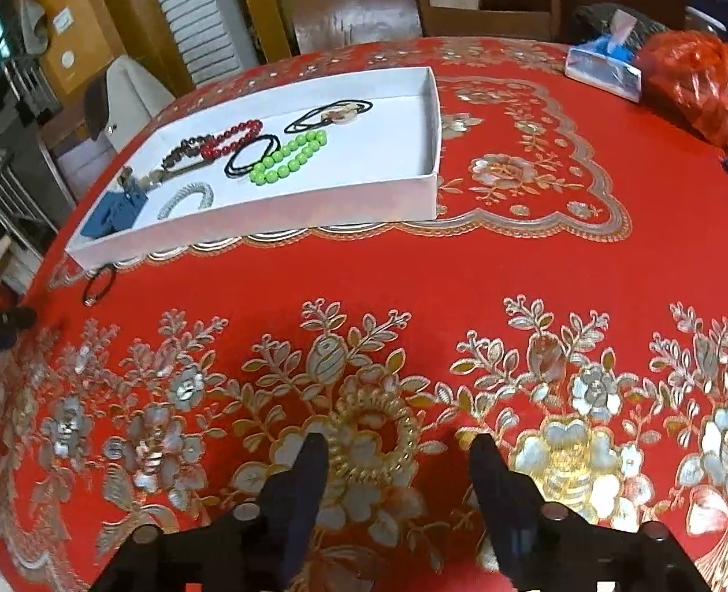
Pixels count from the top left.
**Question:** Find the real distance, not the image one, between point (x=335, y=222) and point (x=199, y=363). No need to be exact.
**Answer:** 12 cm or so.

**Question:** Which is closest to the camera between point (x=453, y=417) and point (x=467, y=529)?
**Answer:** Looks like point (x=467, y=529).

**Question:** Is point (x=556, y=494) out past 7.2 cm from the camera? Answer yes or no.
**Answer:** yes

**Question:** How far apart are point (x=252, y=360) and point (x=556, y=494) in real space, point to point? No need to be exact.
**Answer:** Roughly 16 cm in a straight line.

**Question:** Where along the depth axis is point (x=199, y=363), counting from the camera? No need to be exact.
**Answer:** Around 18 cm.

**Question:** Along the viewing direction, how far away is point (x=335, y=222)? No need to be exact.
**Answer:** I'd say 22 cm.

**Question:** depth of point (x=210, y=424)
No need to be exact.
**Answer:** 16 cm.

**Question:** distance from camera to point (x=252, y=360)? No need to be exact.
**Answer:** Roughly 18 cm.

